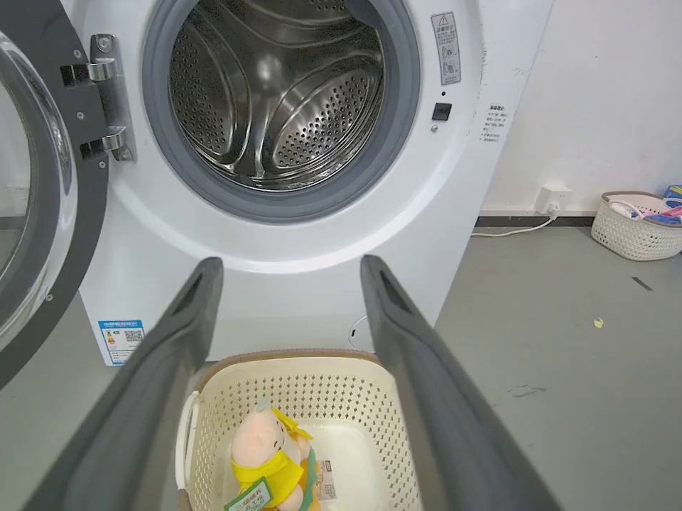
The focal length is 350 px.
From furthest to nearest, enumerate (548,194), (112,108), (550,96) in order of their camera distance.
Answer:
(548,194)
(550,96)
(112,108)

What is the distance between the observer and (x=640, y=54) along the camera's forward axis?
1037 millimetres

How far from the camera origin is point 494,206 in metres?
1.242

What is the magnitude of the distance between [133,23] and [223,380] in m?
0.462

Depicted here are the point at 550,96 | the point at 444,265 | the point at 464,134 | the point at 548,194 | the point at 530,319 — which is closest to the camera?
the point at 464,134

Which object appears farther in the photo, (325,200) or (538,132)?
(538,132)

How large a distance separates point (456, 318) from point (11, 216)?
84.9 centimetres

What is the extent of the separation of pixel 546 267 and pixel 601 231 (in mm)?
335

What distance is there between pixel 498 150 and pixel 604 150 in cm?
98.6

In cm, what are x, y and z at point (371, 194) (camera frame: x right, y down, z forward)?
(4.2, -9.0, 51.7)

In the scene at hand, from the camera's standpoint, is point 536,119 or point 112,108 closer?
point 112,108

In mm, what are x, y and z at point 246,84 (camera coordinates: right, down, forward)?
(-204, -370, 716)

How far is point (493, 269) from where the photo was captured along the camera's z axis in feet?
3.524

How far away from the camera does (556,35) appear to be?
3.136 ft

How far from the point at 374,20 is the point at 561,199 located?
110.6 centimetres

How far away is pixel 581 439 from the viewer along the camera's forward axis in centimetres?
64.9

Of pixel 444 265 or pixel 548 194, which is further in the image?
pixel 548 194

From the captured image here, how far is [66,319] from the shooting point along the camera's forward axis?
2.234 ft

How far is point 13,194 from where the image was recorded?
0.865ft

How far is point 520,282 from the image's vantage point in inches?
40.73

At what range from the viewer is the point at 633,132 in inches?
46.80

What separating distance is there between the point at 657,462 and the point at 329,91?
0.930m

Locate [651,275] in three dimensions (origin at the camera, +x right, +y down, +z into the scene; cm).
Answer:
(94.9, 6.2, 114.1)
